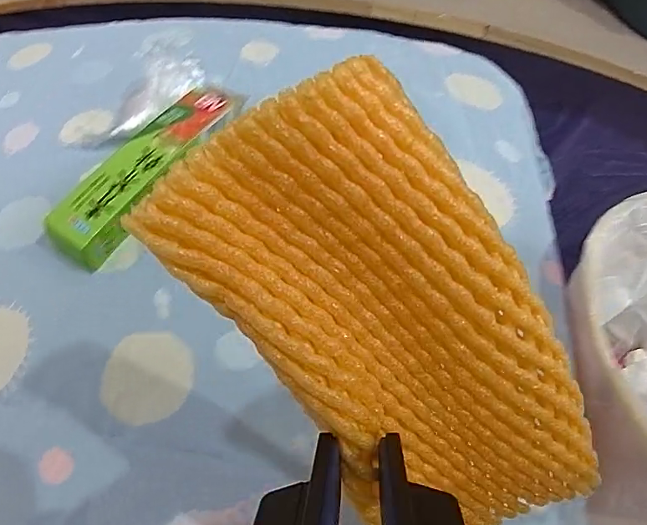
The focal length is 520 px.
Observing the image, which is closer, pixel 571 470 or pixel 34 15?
pixel 571 470

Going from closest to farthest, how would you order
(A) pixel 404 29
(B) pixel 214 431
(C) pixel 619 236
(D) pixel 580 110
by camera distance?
(B) pixel 214 431, (C) pixel 619 236, (A) pixel 404 29, (D) pixel 580 110

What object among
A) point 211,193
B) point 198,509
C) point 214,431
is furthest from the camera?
point 214,431

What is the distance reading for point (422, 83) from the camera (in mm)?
423

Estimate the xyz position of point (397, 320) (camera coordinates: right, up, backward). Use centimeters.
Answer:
(1.6, -1.2, -11.0)

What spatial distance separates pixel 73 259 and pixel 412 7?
14.90 inches

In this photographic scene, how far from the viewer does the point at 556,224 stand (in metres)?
0.734

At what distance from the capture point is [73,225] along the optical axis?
10.96 inches

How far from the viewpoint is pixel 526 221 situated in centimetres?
34.0

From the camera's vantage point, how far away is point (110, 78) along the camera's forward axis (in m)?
0.413

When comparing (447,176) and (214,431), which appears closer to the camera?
(447,176)

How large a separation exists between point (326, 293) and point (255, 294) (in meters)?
0.015

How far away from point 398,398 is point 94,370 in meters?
0.200

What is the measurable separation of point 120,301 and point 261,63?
0.245 m

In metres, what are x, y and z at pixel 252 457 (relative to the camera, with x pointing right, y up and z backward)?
(-0.035, -0.093, -0.233)

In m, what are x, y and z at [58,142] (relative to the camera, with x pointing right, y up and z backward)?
(-0.209, 0.099, -0.361)

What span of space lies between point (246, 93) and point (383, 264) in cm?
32.4

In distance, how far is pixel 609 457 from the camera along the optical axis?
0.800ft

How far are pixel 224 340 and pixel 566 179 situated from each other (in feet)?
1.918

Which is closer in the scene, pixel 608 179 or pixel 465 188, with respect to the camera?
pixel 465 188

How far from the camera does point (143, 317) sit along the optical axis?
0.275 metres

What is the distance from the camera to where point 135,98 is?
349mm

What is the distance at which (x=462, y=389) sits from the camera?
11.4 cm
